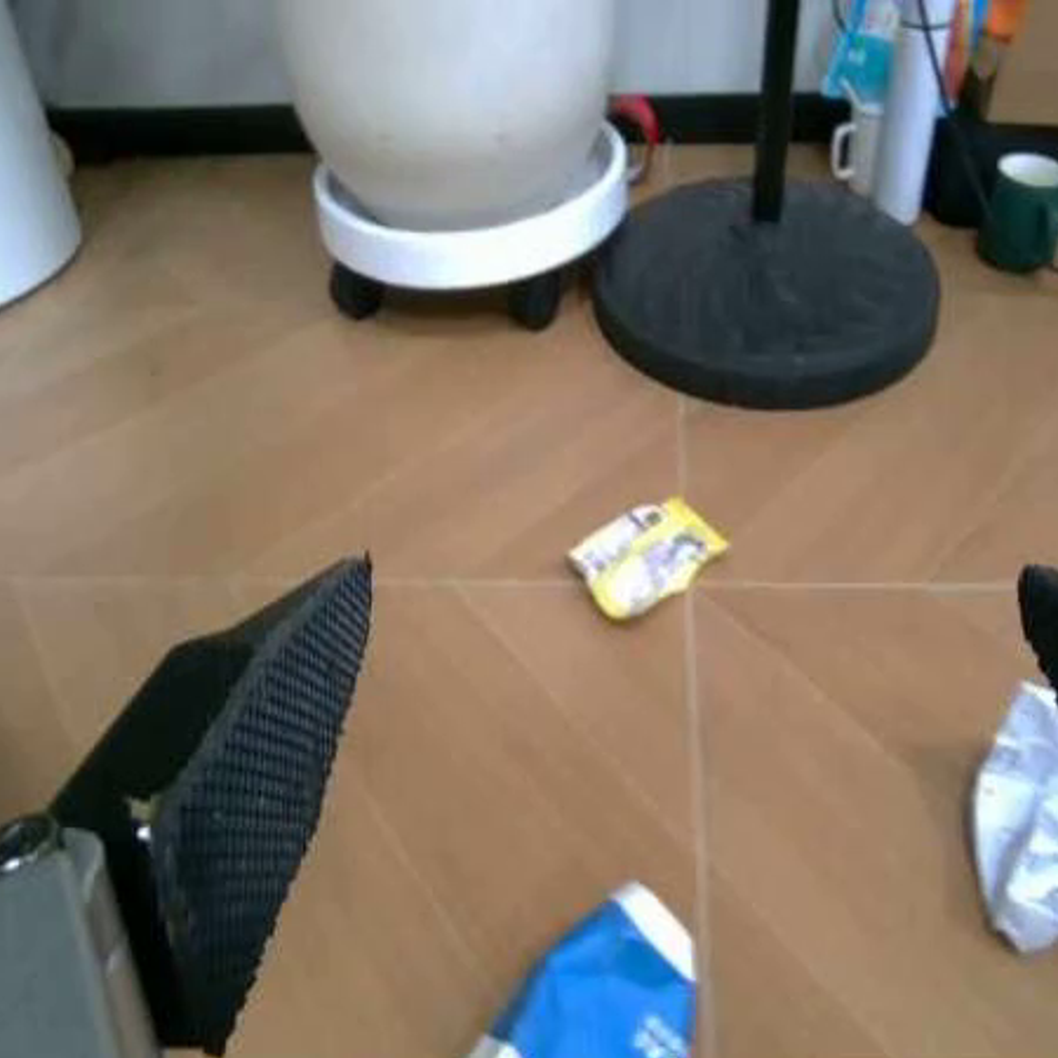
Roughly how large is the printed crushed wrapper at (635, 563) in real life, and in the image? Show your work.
Actual size ≈ 11.7 cm
Edge pixels: (592, 591), (702, 520)
Size in the image = √((702 − 592)² + (591 − 520)²) = 131 px
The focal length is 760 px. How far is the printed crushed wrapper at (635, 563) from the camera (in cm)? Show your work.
Distance = focal length × actual size ÷ size in the image = 760 × 11.7 ÷ 131 = 67.9 cm
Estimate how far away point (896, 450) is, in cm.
76.8
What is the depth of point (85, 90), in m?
1.281
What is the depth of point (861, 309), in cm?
84.3
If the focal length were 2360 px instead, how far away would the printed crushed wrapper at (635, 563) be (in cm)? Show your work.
Distance = focal length × actual size ÷ size in the image = 2360 × 11.7 ÷ 131 = 210.8 cm
